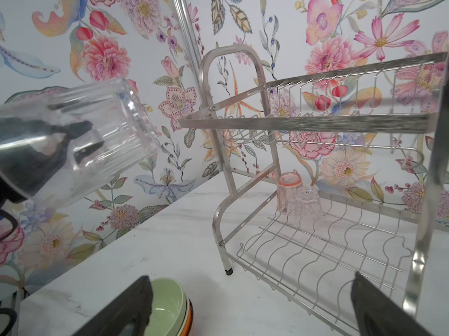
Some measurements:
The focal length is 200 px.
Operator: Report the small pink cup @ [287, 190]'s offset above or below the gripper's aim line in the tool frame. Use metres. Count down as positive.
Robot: 0.165
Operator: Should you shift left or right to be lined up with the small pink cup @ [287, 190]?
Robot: right
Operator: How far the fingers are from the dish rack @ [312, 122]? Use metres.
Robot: 0.123
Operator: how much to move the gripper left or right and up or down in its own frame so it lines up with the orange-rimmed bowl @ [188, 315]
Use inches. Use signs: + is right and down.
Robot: (-3.6, 9.6)
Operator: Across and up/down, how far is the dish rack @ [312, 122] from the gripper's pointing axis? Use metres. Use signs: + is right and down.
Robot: (0.053, -0.046)
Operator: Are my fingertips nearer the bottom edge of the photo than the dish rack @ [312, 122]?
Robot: yes
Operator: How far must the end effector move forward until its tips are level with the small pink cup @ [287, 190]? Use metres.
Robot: 0.342
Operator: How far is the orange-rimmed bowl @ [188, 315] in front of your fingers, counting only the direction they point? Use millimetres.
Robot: 127
